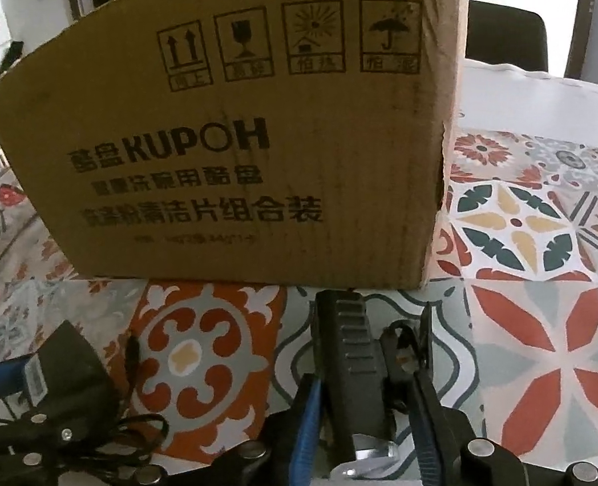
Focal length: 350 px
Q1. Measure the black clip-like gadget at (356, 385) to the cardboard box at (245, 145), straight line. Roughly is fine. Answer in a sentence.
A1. The direct distance between the black clip-like gadget at (356, 385) and the cardboard box at (245, 145) works out to 91 mm.

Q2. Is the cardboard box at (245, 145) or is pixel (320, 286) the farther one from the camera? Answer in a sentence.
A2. In this photo, of the cardboard box at (245, 145) and pixel (320, 286), the more distant one is pixel (320, 286).

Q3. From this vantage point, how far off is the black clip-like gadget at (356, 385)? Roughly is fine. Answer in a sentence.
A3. Along the camera's viewing axis, the black clip-like gadget at (356, 385) is 107 mm out.

